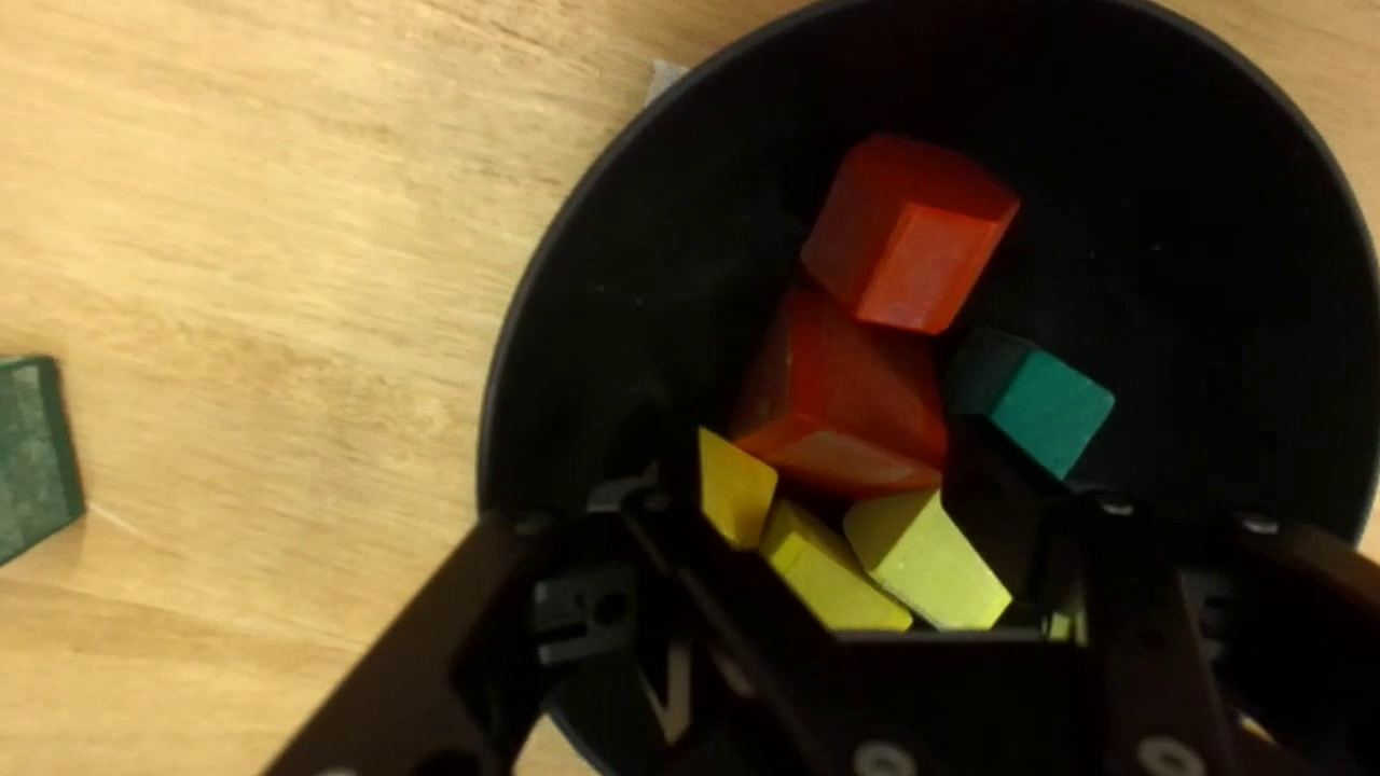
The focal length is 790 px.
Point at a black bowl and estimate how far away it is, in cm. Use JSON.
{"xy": [1181, 271], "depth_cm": 16.9}
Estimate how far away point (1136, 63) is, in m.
0.140
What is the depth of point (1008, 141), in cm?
16.6
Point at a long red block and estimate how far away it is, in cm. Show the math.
Pixel: (918, 213)
Endpoints: (830, 191), (977, 277)
Size in the image = √((977 − 830)² + (277 − 191)²) = 170 px
Physical size ≈ 3.4 cm
Distance = focal length × physical size / size in the image = 790 × 3.4 / 170 = 15.8 cm
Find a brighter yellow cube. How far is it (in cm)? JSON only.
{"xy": [922, 562], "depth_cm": 16.5}
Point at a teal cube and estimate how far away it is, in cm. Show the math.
Pixel: (1008, 384)
Endpoints: (955, 355), (1091, 438)
Size in the image = √((1091 − 955)² + (438 − 355)²) = 159 px
Physical size ≈ 3.7 cm
Distance = focal length × physical size / size in the image = 790 × 3.7 / 159 = 18.4 cm
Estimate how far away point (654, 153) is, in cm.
13.6
